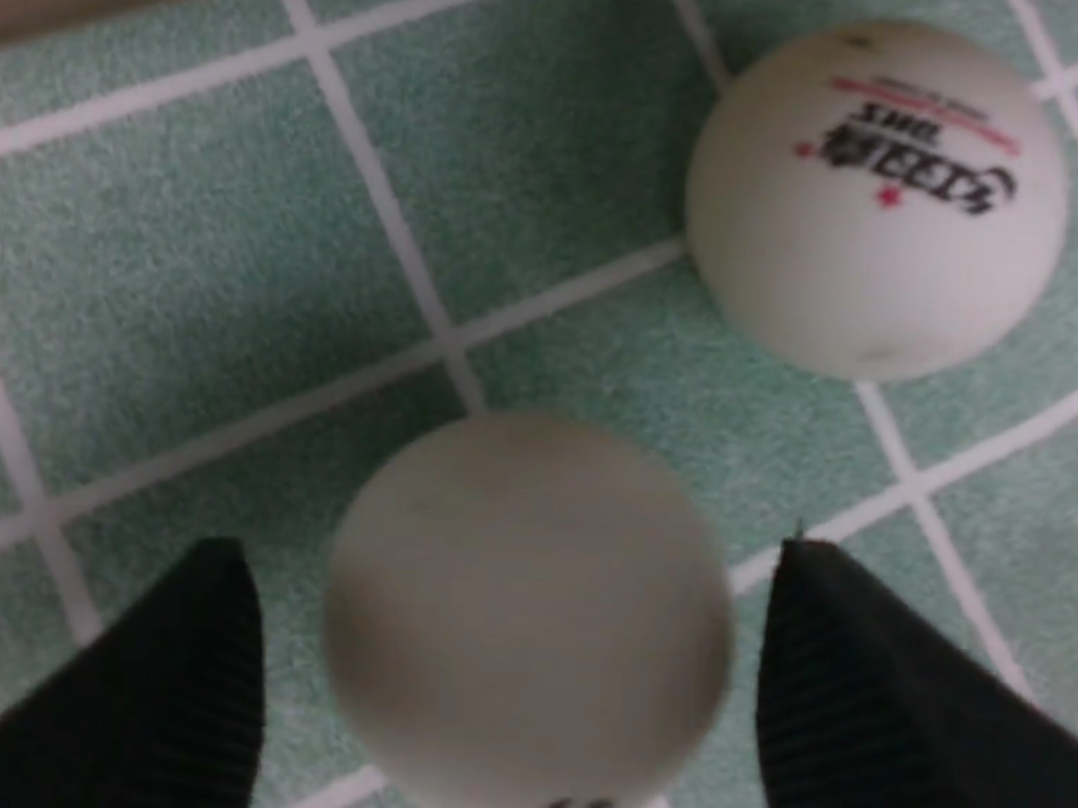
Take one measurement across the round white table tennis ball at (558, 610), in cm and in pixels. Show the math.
Real size ≈ 3.6 cm
Endpoints: (325, 610), (731, 610)
Size in the image = 731 - 325 = 406 px
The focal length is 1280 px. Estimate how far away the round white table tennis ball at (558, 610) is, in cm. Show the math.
Depth = focal length * real size / size in the image = 1280 * 3.6 / 406 = 11.3 cm
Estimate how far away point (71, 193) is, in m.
0.144
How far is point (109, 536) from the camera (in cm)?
13.7
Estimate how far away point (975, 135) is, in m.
0.126
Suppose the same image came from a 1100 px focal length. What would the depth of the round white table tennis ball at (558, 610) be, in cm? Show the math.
Depth = focal length * real size / size in the image = 1100 * 3.6 / 406 = 9.8 cm
